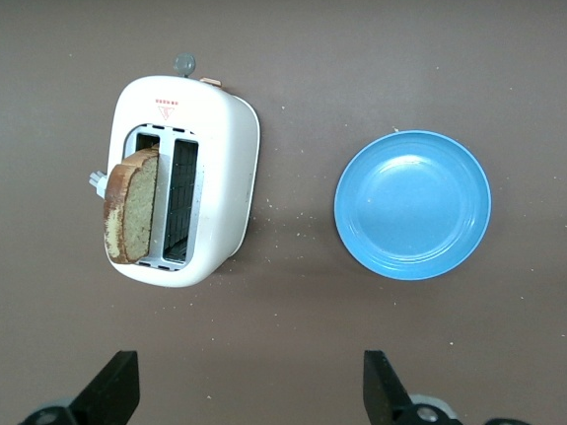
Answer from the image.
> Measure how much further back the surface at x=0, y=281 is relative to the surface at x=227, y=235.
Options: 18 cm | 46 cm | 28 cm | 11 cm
18 cm
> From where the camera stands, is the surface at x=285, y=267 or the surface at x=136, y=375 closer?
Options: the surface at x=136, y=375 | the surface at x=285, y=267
the surface at x=136, y=375
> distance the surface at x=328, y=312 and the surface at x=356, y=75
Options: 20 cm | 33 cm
33 cm
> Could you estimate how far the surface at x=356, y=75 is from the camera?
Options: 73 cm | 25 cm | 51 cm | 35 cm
51 cm
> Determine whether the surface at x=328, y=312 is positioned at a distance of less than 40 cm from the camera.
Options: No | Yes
No
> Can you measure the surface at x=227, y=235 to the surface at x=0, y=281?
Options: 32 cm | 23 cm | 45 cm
45 cm
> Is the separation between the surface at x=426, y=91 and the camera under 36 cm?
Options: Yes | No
No
